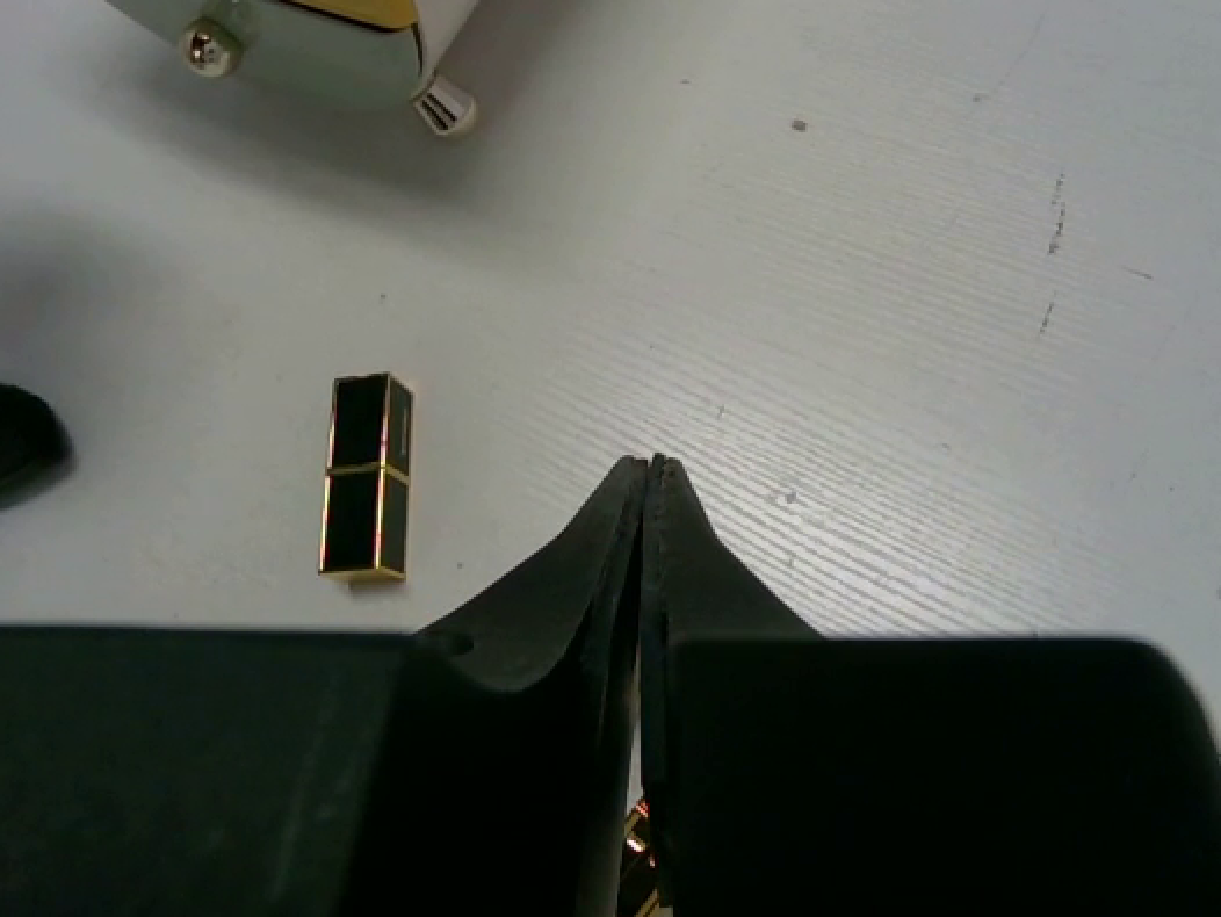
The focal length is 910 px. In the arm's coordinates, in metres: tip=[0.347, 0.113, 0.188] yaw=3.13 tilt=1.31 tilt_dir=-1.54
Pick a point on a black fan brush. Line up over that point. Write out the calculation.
Black fan brush: pixel (3, 435)
Going straight down, the gripper lands at: (746, 639)
Gap right in the picture ≈ -0.298 m
Gap up in the picture ≈ 0.081 m
Picture right, in the arm's axes = (cos(yaw), sin(yaw)) = (cos(3.13), sin(3.13)) = (-1.000, 0.012)
Picture up, in the arm's axes = (-sin(yaw), cos(yaw)) = (-0.012, -1.000)
Move = gap right × picture right + gap up × picture up = -0.298 × (-1.000, 0.012) + 0.081 × (-0.012, -1.000) = (0.297, -0.085) m
New position = tip + move = (0.347, 0.113) + (0.297, -0.085) = (0.644, 0.028) m
Length of the move = √(0.297² + (-0.085)²) = 0.309 m
Lined up before the move (within 0.02 m)? 0.309 ≥ 0.02, so no
